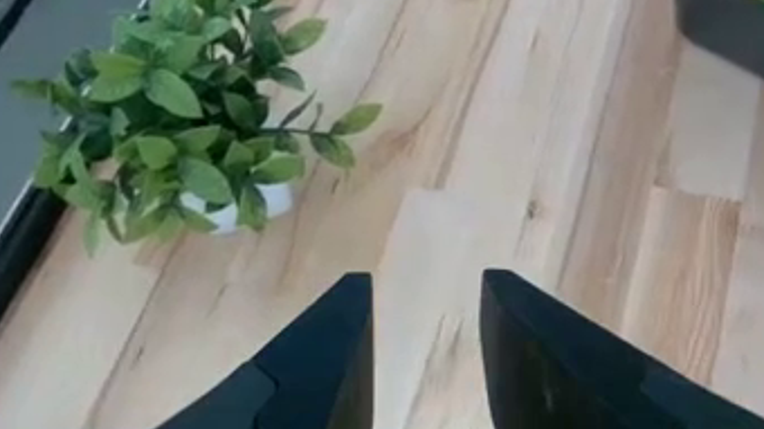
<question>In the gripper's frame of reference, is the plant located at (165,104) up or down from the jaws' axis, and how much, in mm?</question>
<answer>20 down</answer>
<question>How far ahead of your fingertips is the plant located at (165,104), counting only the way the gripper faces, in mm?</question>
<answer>203</answer>
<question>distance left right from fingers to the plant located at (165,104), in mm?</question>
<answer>96 to the left</answer>
